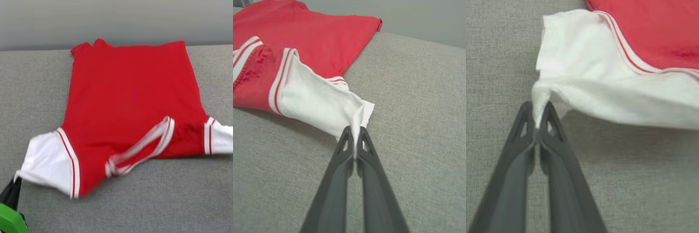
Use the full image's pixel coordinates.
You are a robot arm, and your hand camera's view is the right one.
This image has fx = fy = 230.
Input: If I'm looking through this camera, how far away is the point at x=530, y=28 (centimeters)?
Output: About 20.5 cm.
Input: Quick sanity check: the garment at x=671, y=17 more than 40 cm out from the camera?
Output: No.
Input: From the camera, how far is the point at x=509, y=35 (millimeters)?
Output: About 194 mm.
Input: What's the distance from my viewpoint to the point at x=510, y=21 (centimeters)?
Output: About 20.3 cm.
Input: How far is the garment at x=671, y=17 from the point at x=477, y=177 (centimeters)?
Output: About 24.8 cm.
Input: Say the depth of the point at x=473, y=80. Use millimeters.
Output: About 163 mm.
